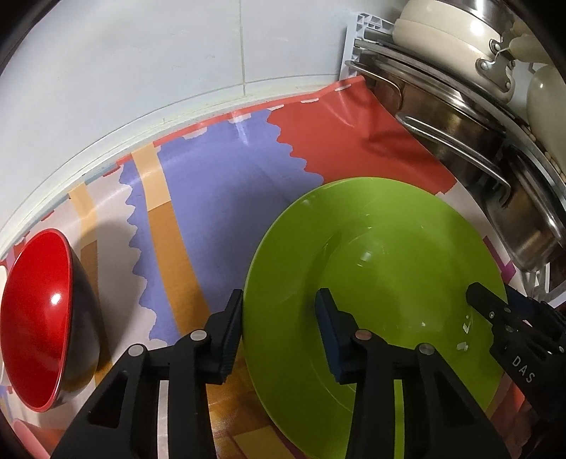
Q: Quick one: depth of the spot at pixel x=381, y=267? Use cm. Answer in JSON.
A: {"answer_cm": 14.6}
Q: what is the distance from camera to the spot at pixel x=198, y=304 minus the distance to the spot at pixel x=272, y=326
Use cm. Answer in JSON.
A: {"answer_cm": 2.3}
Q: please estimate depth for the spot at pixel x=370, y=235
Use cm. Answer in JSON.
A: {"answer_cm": 15.7}
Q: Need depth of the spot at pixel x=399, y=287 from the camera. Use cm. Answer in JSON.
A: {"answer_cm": 13.9}
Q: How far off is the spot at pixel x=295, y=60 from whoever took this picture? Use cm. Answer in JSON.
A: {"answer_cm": 19.7}
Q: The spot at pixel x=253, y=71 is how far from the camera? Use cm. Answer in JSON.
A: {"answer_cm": 18.9}
